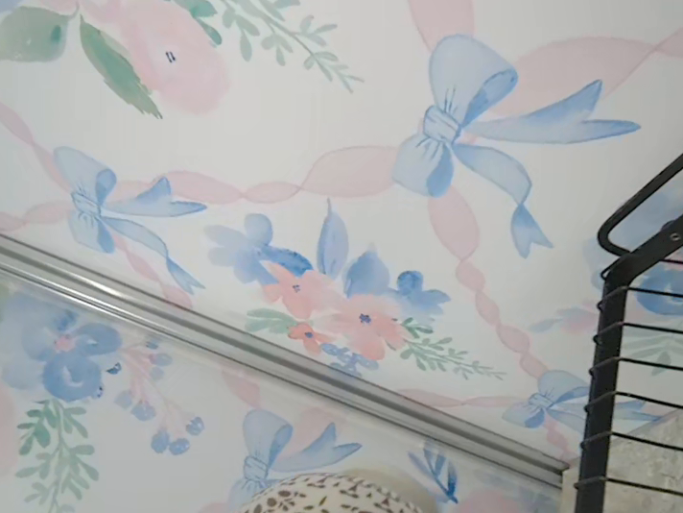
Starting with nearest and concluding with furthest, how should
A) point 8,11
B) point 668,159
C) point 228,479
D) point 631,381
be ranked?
point 668,159, point 8,11, point 631,381, point 228,479

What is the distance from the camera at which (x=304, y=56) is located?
1.662 ft

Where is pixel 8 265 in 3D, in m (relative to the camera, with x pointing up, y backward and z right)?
(-0.016, -0.771, -0.386)

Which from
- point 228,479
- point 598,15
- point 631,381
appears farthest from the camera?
point 228,479

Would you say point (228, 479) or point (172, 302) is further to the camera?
point (172, 302)

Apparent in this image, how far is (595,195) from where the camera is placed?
1.700 feet

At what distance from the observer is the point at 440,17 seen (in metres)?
0.455

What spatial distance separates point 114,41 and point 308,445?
46.8cm

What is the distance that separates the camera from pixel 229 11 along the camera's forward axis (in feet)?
1.636

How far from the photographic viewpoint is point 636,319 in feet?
1.989

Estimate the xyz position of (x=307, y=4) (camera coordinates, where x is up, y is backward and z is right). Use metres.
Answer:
(0.158, -0.476, -0.023)

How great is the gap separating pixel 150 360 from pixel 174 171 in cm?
25.4

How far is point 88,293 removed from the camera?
2.559 feet

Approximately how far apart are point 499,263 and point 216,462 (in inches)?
15.39

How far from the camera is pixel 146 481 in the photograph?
27.64 inches

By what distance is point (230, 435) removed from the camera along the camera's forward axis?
2.505ft

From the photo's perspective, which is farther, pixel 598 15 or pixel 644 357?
pixel 644 357

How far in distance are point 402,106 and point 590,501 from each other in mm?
303

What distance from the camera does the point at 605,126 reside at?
47.4cm

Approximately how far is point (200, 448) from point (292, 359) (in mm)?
150

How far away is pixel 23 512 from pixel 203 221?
0.336 meters

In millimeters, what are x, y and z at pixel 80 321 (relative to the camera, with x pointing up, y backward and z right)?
(-78, -783, -313)

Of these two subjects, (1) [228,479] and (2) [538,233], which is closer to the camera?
(2) [538,233]
